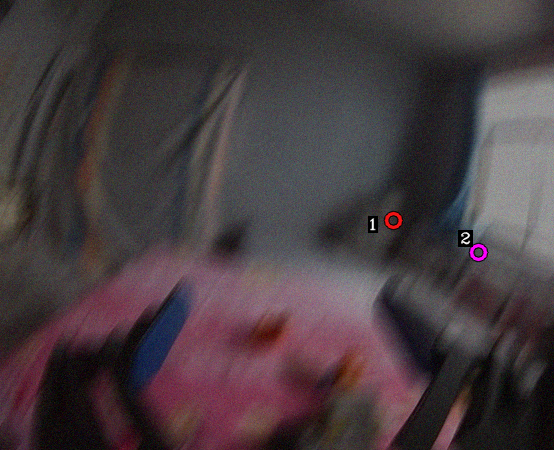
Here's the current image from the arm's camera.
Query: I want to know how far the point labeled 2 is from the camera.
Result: About 123 cm
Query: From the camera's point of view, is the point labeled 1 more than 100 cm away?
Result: Yes
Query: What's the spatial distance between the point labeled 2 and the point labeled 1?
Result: About 87 cm
